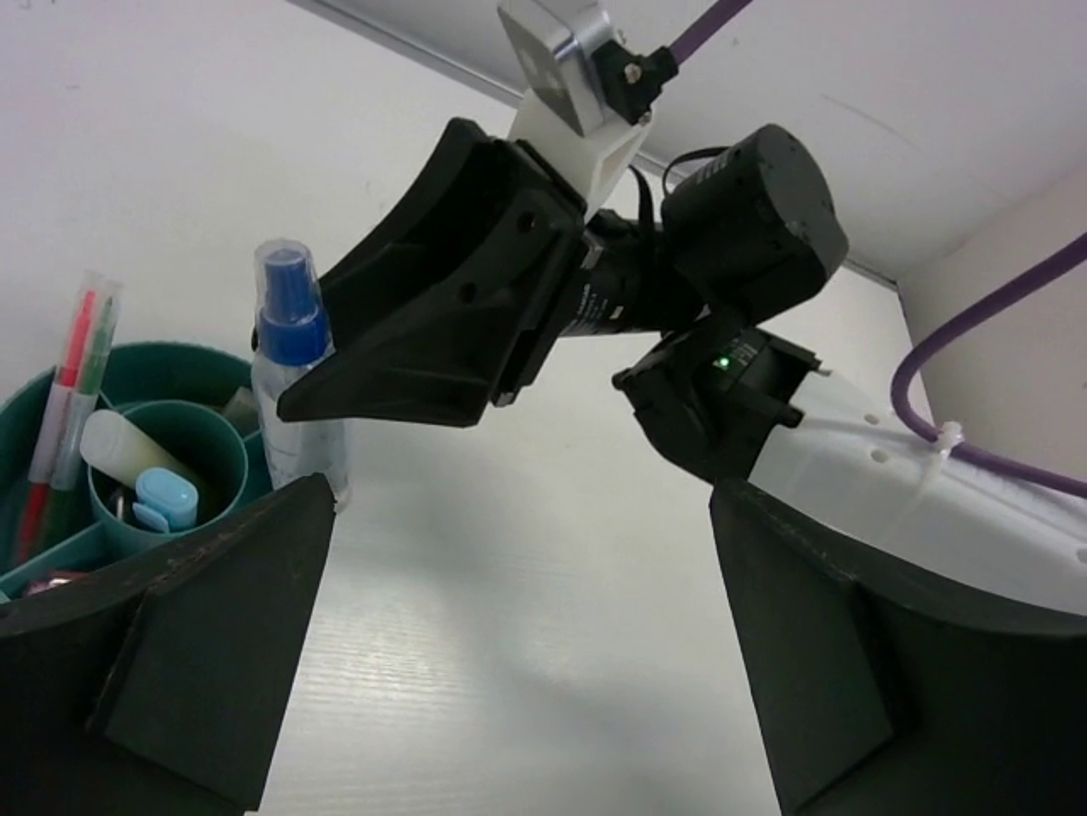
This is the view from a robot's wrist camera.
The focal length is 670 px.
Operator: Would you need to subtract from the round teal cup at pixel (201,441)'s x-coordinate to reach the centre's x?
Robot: No
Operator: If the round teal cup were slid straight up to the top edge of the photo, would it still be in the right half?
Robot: No
